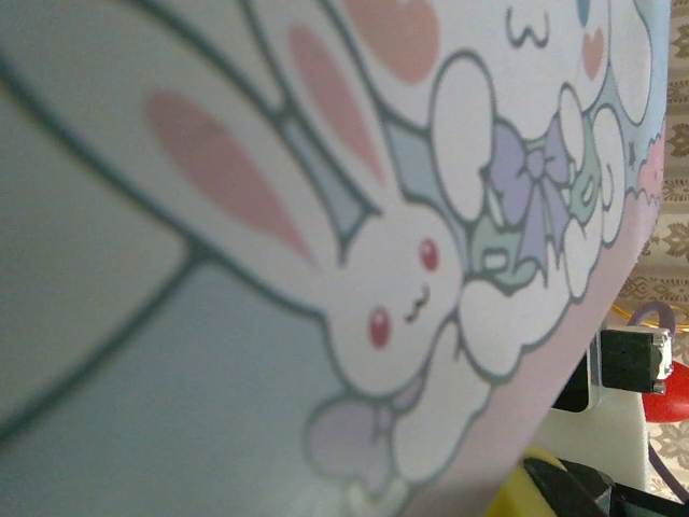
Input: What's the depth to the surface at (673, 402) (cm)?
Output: 46.6 centimeters.
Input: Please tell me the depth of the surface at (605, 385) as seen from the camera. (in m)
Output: 0.164 meters.
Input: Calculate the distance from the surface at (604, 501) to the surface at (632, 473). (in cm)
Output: 4.2 centimeters.
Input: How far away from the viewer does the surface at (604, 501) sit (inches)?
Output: 4.9 inches.
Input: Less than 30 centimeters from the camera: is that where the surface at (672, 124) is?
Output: No.
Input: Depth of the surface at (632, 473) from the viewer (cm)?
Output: 15.3 centimeters.
